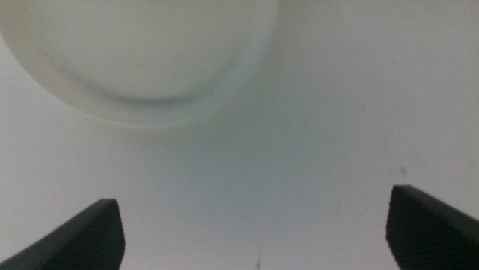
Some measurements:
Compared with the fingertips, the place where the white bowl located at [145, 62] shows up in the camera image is higher.
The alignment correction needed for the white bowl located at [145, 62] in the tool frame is 0.070 m to the left and 0.030 m up.
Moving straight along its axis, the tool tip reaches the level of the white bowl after 0.143 m.
